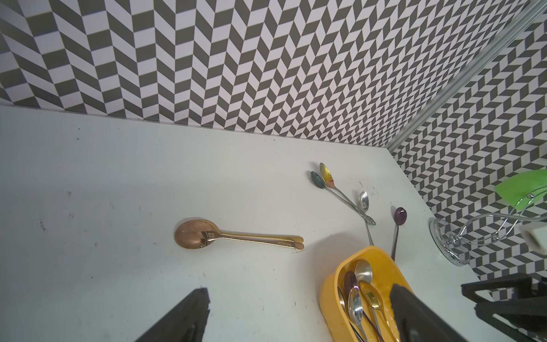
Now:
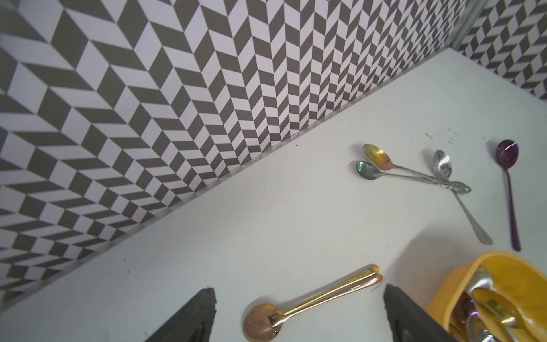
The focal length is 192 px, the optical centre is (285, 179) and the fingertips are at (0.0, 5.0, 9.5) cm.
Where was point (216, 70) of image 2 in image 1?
[224, 37]
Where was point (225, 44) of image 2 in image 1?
[239, 25]
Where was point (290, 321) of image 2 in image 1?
[221, 242]
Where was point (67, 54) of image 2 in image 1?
out of view
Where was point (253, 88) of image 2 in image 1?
[243, 71]
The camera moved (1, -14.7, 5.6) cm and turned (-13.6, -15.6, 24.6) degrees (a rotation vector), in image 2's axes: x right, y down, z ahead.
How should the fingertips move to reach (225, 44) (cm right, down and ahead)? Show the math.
Same point in image 1: (239, 25)
Lens distortion: small, but non-square pixels can throw off triangulation
Depth ≈ 21.7 cm
Right of the camera ≈ -6.8 cm
Down from the camera ≈ -14.5 cm
From the fingertips = (right, down, depth) - fingertips = (-6.8, -14.5, 21.7) - (0.0, 5.0, 9.5) = (-6.8, -19.5, 12.2) cm
Between the fingers? no
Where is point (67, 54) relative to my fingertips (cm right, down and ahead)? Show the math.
Same point in image 1: out of view, so can't triangulate
Depth ≈ 15.6 cm
Right of the camera ≈ -17.8 cm
Down from the camera ≈ -9.6 cm
From the fingertips = (right, down, depth) - fingertips = (-17.8, -9.6, 15.6) - (0.0, 5.0, 9.5) = (-17.8, -14.6, 6.1) cm
Between the fingers? no
